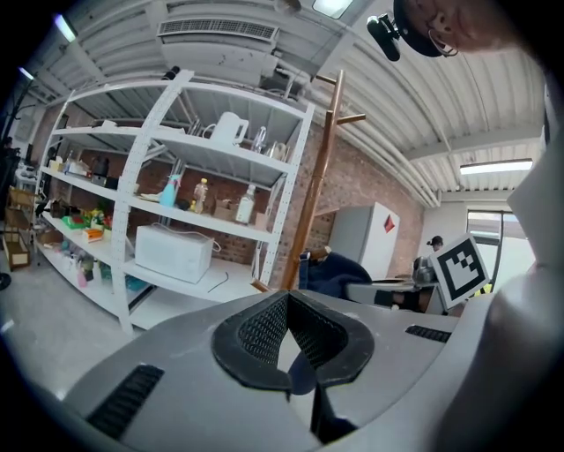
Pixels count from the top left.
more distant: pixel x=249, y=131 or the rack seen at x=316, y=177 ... Pixel x=249, y=131
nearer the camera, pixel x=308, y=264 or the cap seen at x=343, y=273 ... The cap seen at x=343, y=273
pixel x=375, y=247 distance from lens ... 107cm
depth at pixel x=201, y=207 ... 70cm
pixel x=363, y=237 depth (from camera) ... 108cm
